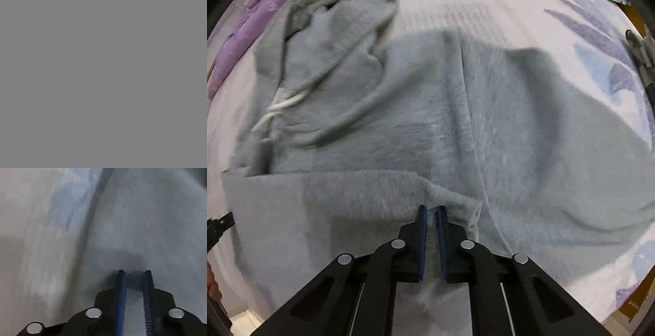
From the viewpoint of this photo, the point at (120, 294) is 96 mm away.
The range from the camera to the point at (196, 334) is 61 mm.
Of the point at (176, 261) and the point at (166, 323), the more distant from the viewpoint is the point at (176, 261).
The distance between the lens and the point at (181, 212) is 110 mm.
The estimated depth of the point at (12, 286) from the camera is 119 mm.
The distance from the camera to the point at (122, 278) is 108 mm.
